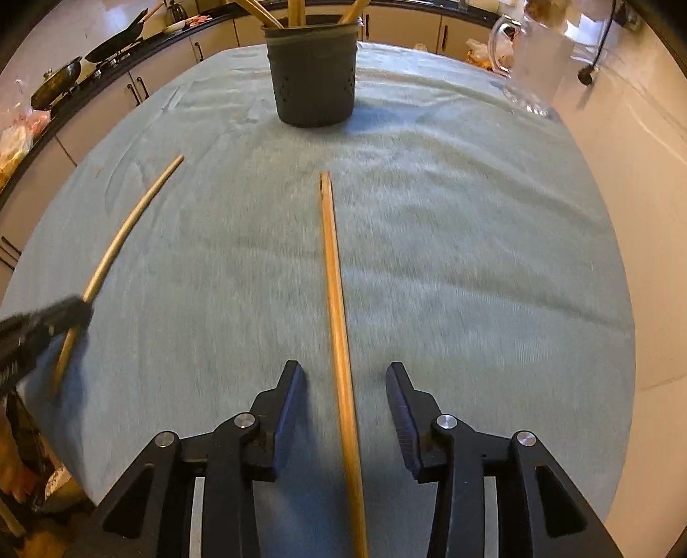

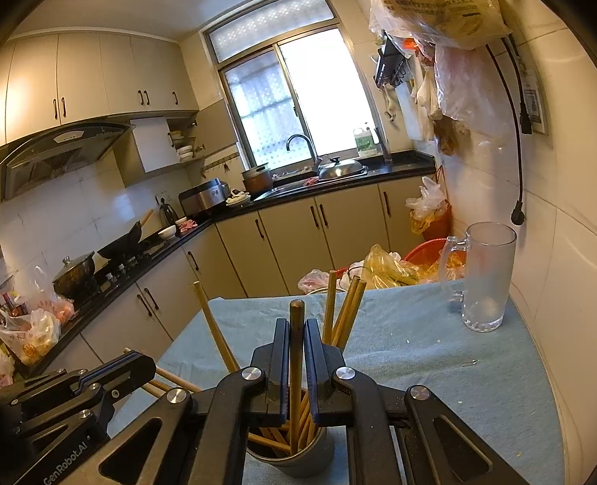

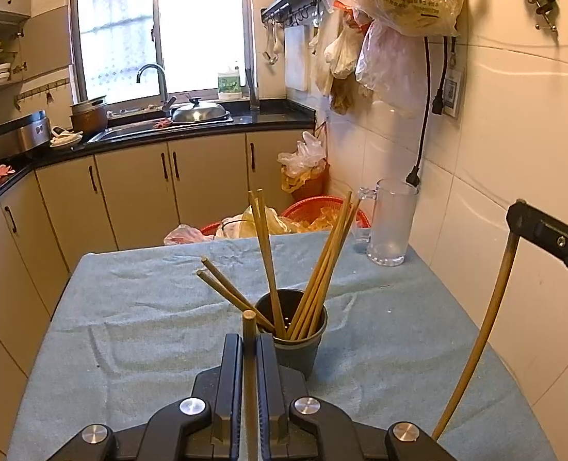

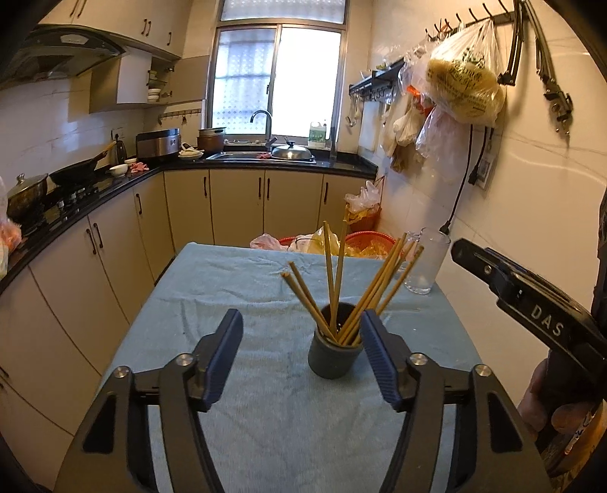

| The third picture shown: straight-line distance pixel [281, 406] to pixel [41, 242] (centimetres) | 167.4 |
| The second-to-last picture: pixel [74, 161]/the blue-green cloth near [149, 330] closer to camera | blue-green cloth near [149, 330] |
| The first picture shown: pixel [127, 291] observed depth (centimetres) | 14.5 |
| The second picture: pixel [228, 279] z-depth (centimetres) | 164.7 |
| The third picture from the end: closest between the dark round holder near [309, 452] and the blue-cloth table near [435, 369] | dark round holder |
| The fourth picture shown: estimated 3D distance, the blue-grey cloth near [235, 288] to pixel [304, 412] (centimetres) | 29.6 |
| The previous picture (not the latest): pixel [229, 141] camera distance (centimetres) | 142.6 |
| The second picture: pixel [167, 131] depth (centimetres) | 152.9 |
